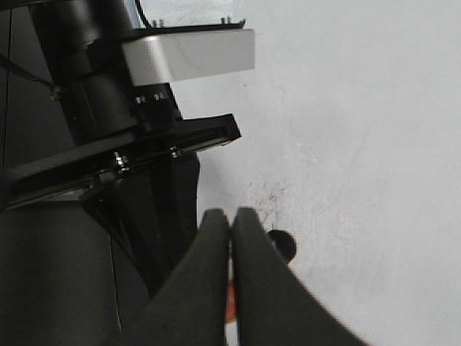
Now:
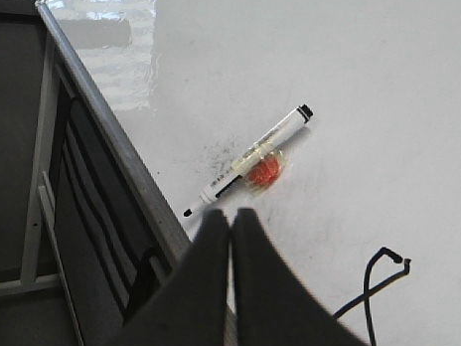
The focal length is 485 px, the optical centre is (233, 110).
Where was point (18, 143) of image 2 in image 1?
hidden
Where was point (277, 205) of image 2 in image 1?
[319, 296]
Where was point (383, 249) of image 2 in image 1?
out of view
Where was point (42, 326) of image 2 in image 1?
[88, 230]
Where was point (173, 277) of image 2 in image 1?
on the gripper
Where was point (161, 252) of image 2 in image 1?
hidden
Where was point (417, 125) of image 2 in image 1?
out of view
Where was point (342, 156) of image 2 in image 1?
[409, 263]
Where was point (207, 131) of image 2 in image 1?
[256, 163]
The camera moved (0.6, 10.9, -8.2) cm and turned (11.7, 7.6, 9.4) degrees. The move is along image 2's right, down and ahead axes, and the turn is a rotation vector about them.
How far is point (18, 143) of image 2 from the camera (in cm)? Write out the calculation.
Match in image 1: hidden, so can't triangulate
Depth ≈ 109.3 cm
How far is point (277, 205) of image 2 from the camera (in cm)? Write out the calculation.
Match in image 1: (319, 296)
Lens distortion: small
With the camera's turn undone = (319, 296) rotated by (-11.7, -7.6, -9.4) degrees = (299, 402)
Disparity in y = 402 - 205 = 197 px
Pixels from centre = 402 - 110 = 292 px
Depth = (focal length · move down - pixels from centre · move ahead) / disparity = (485 · 10.9 - 292 · (-8.2)) / 197 = (5286.5 - (-2394.4)) / 197 = 7680.9 / 197 = 39.0 cm
